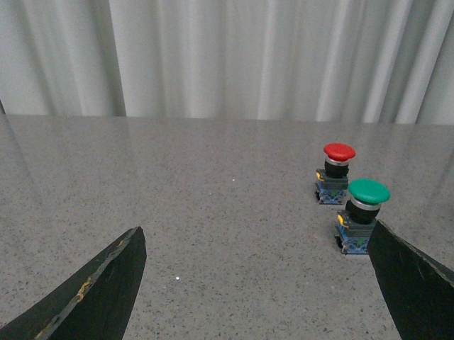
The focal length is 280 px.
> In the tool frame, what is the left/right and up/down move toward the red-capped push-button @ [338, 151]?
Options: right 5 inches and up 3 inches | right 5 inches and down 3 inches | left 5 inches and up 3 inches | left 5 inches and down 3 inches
right 5 inches and down 3 inches
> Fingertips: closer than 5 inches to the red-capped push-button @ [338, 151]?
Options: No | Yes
No
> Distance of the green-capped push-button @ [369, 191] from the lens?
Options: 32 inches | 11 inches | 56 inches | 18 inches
11 inches
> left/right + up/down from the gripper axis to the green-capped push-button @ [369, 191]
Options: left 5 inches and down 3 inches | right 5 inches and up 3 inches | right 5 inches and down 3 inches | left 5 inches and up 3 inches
right 5 inches and down 3 inches
